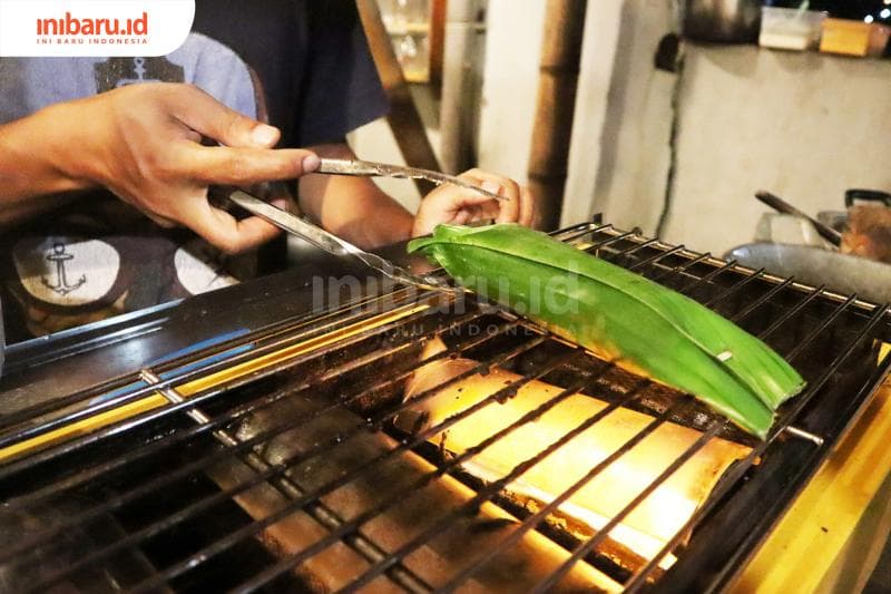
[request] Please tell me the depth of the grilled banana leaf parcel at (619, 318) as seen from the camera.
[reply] 504 mm
